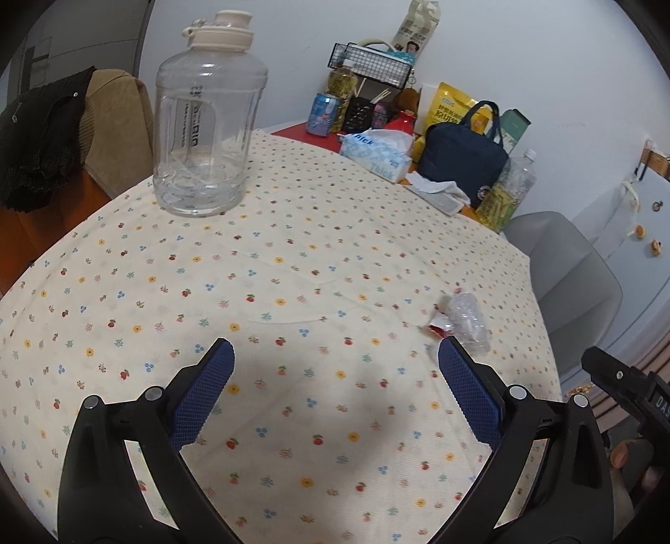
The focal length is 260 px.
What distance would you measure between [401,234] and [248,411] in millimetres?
305

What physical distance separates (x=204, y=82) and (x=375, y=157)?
1.235ft

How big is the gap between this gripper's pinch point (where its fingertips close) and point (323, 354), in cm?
7.3

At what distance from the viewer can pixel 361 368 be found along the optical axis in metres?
0.196

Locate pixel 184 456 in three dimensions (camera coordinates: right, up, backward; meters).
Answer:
(-0.092, -0.116, -0.105)

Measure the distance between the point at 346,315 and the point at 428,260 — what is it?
0.171 metres

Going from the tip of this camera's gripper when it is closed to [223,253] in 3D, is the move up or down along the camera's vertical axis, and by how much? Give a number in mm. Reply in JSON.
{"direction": "up", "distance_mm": 49}

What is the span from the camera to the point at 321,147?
0.547 metres

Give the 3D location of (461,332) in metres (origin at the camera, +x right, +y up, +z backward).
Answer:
(0.121, -0.061, -0.220)

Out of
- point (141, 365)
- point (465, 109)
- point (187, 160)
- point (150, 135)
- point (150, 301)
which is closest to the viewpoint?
point (141, 365)

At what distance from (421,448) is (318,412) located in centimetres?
8.8

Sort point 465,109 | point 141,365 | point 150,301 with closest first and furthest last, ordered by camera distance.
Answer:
1. point 141,365
2. point 150,301
3. point 465,109

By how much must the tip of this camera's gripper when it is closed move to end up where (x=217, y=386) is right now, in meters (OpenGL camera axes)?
(-0.047, -0.013, 0.043)

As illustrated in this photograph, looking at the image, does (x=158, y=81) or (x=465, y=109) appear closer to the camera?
(x=158, y=81)

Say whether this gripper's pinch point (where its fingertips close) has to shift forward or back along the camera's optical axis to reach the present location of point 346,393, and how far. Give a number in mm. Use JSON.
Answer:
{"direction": "forward", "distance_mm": 46}

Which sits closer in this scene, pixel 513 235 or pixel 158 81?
pixel 158 81

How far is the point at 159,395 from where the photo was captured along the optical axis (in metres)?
0.060

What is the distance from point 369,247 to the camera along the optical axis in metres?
0.315

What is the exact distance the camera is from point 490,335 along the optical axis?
273mm

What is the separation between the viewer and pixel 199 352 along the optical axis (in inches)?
6.31

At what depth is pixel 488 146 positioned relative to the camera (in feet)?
1.691

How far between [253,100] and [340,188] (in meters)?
0.215

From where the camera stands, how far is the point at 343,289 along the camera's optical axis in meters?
0.250

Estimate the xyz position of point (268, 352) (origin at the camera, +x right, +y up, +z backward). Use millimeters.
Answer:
(-50, -63, -180)

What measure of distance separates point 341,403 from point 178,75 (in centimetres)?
30.8

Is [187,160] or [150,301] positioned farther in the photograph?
[187,160]

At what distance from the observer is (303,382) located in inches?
6.79
